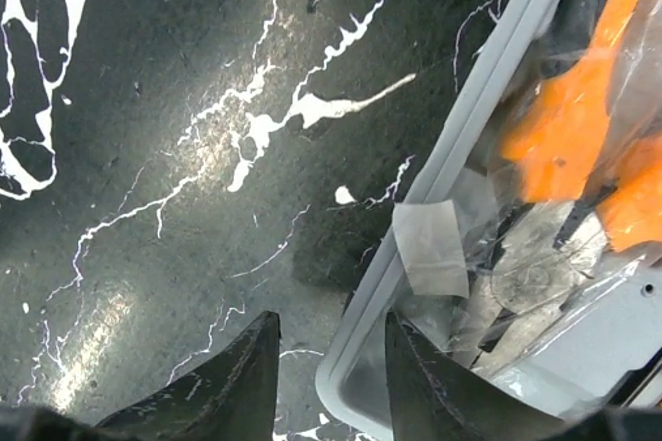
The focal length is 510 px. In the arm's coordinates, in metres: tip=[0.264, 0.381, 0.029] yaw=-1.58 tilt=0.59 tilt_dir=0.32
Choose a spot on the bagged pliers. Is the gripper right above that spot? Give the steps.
Bagged pliers: pixel (596, 140)
Where the gripper would land: (345, 305)
Error right in the picture ≈ 0.062 m
Error up in the picture ≈ 0.055 m
Picture right, in the arm's axes = (cos(yaw), sin(yaw)) = (cos(-1.58), sin(-1.58)) = (-0.009, -1.000)
Picture up, in the arm's axes = (-sin(yaw), cos(yaw)) = (1.000, -0.009)
Move = error right * picture right + error up * picture up = 0.062 * (-0.009, -1.000) + 0.055 * (1.000, -0.009) = (0.054, -0.062) m
New position = tip + move = (0.264, 0.381) + (0.054, -0.062) = (0.318, 0.319) m
Length of the move = sqrt(0.054^2 + (-0.062)^2) = 0.082 m
Lined up (within 0.02 m)? 0.082 >= 0.02, so no
